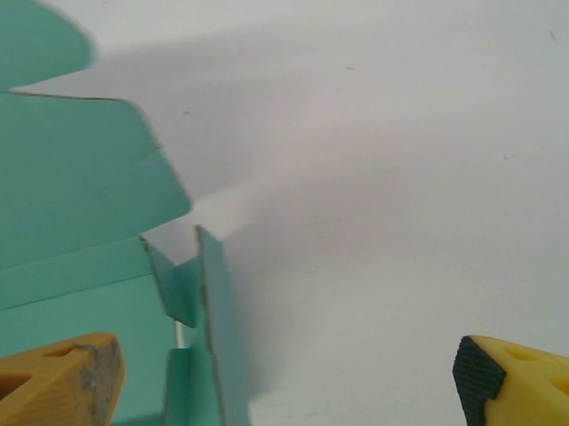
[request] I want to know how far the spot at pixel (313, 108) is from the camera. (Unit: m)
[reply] Approximately 0.288 m.
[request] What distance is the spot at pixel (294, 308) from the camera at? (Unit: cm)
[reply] About 23.4 cm.
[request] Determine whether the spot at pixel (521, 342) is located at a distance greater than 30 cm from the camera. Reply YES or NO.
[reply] NO
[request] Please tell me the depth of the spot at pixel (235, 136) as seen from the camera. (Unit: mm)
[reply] 286 mm, roughly.
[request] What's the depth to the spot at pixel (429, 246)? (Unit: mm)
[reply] Depth: 240 mm.
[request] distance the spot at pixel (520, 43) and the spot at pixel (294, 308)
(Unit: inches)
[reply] The distance is about 10.4 in.
